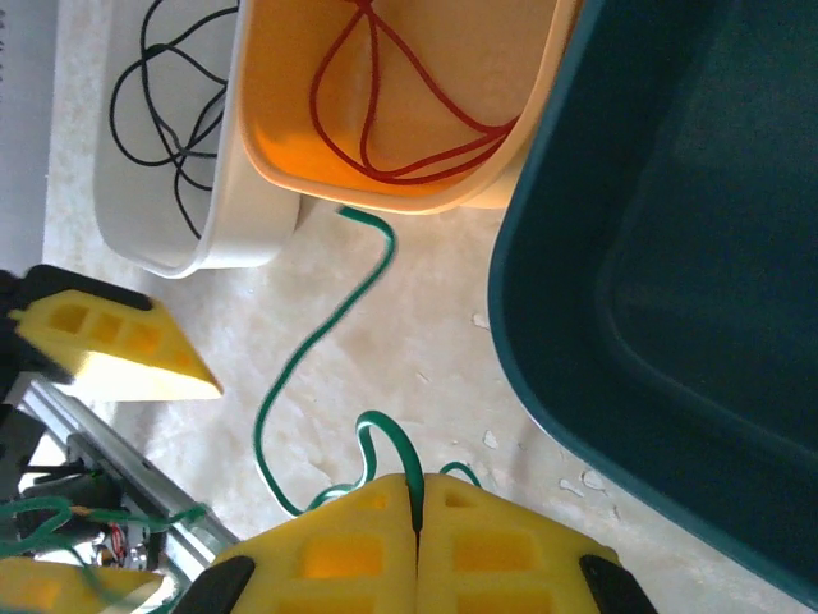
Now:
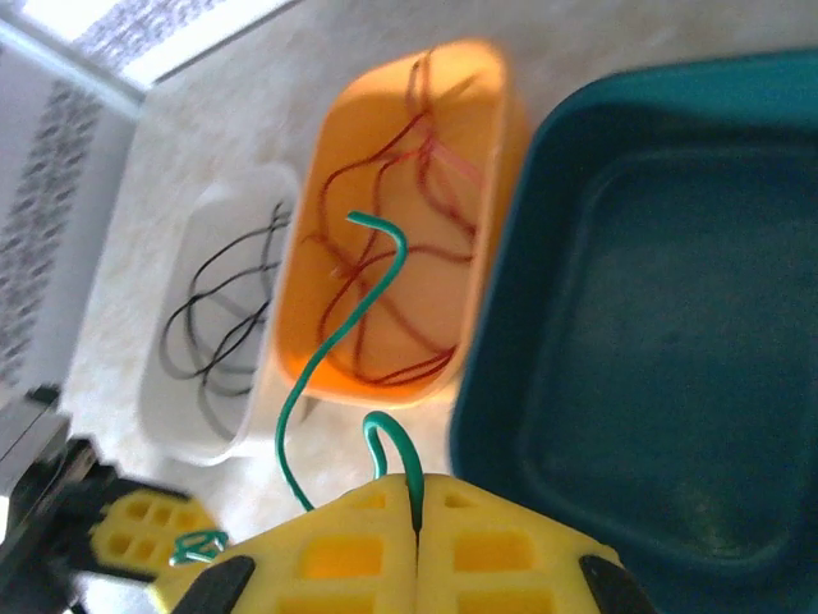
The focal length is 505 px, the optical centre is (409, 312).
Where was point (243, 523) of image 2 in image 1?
[235, 346]
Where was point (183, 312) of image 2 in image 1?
[137, 72]
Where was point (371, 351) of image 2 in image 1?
[385, 129]
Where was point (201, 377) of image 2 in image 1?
[174, 165]
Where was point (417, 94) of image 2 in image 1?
out of view
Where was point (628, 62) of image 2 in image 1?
out of view
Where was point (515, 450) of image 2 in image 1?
[592, 289]
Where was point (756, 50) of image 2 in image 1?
out of view
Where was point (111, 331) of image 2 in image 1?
[82, 108]
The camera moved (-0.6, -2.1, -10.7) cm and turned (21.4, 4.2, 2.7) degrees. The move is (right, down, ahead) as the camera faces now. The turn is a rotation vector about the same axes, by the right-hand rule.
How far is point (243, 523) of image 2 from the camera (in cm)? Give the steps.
Same point in image 1: (235, 346)
Lens distortion: small
Corrected for the turn = (235, 346) rotated by (-21.4, -4.2, -2.7) degrees = (177, 565)
Shift in x = 177 - 243 = -66 px
Pixels from centre = 177 - 409 = -232 px
Depth = (focal length * move right - pixels from centre * move ahead) / shift = (505 * (-0.6) - (-232) * (-10.7)) / (-66) = (-303 - 2482.4) / (-66) = -2785.4 / (-66) = 42.2 cm
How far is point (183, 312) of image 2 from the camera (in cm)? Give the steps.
Same point in image 1: (137, 72)
Lens distortion: small
Corrected for the turn = (137, 72) rotated by (-21.4, -4.2, -2.7) degrees = (109, 284)
Shift in x = 109 - 183 = -74 px
Pixels from centre = 109 - 409 = -300 px
Depth = (focal length * move right - pixels from centre * move ahead) / shift = (505 * (-0.6) - (-300) * (-10.7)) / (-74) = (-303 - 3210) / (-74) = -3513 / (-74) = 47.5 cm
